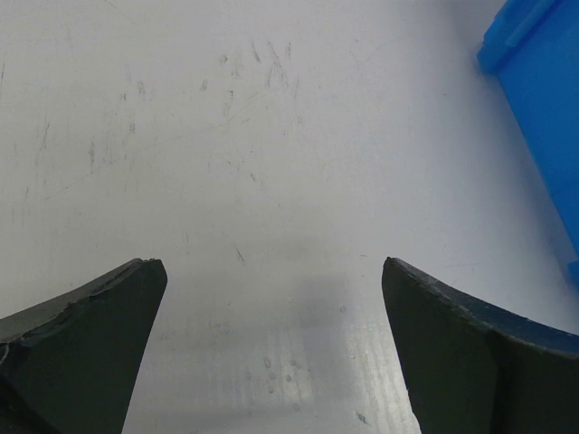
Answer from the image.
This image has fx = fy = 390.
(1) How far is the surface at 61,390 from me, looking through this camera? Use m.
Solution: Looks like 0.080 m.
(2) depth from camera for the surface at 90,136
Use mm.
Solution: Maybe 210 mm.
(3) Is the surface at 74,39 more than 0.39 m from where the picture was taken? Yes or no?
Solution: no
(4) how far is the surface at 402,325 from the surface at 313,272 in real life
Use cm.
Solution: Roughly 7.1 cm in a straight line.
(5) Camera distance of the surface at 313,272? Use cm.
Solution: 19.5 cm from the camera.
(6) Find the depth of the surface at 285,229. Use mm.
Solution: Approximately 201 mm.
